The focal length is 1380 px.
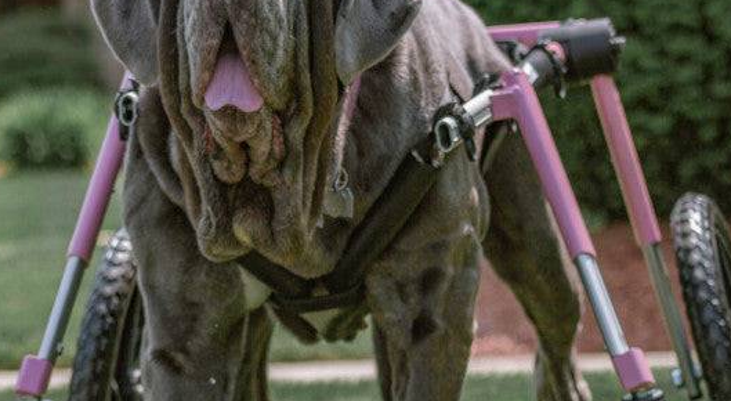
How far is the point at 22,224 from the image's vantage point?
1377 centimetres

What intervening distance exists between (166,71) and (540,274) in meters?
1.84

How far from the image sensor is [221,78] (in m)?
2.97

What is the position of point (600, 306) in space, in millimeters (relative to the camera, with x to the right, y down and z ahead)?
(616, 277, 3661)

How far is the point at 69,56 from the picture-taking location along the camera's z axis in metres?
24.3

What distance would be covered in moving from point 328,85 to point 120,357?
1.76 m

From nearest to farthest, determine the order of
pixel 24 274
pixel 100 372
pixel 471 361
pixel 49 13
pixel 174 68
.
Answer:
pixel 174 68 < pixel 100 372 < pixel 471 361 < pixel 24 274 < pixel 49 13

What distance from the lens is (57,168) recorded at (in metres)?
18.7

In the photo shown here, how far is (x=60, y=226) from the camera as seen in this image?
44.7 ft

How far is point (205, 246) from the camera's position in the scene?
3217 mm

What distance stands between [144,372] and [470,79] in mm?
1387

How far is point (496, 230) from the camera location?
14.8 feet

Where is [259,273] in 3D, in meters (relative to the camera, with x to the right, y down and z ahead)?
(-0.27, 0.18, 3.46)

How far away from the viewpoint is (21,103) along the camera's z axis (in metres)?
19.4

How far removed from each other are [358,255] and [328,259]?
0.08m

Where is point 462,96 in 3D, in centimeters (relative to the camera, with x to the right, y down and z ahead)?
(27, -29, 390)

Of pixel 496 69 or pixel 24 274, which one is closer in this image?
pixel 496 69

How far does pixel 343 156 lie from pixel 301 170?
281 mm

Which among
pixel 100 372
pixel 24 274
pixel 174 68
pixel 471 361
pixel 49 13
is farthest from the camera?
pixel 49 13

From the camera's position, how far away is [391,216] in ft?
11.2

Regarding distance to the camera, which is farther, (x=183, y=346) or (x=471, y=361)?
(x=471, y=361)

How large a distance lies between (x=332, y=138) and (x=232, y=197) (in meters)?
0.27

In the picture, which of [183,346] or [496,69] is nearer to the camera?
[183,346]
